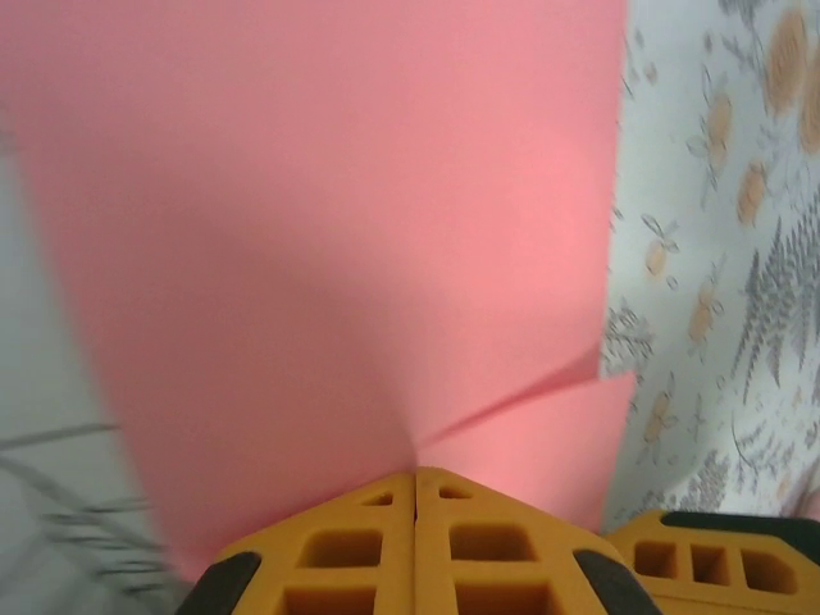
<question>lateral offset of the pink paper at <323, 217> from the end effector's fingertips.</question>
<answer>Left 1.3 centimeters</answer>
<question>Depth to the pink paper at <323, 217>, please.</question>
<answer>Approximately 7.0 centimeters</answer>
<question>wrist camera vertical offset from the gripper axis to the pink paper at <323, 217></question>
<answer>Up 5.3 centimeters</answer>
